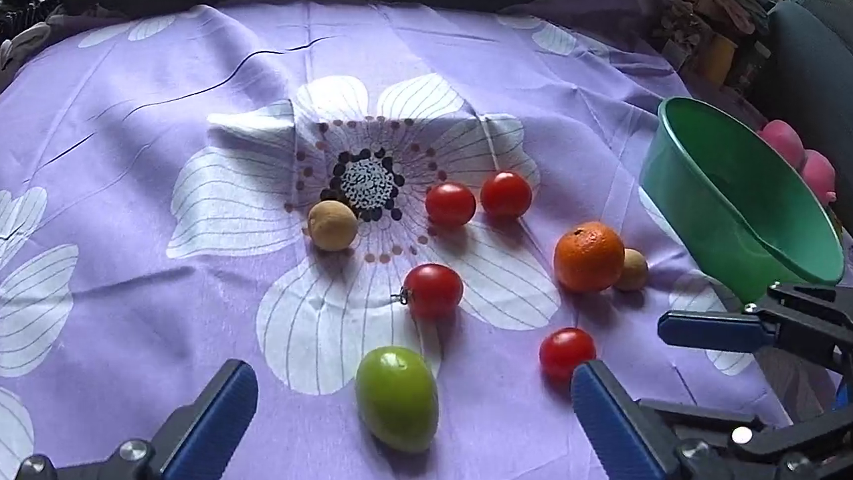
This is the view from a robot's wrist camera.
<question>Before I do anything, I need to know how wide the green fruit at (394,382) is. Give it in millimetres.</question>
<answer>31 millimetres.</answer>
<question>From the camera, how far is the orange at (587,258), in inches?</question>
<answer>8.3 inches.</answer>
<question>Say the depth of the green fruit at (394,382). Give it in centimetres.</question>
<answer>15.2 centimetres.</answer>
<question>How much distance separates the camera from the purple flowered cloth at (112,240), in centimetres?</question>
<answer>18.6 centimetres.</answer>
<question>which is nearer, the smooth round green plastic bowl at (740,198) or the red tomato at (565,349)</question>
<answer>The red tomato.</answer>
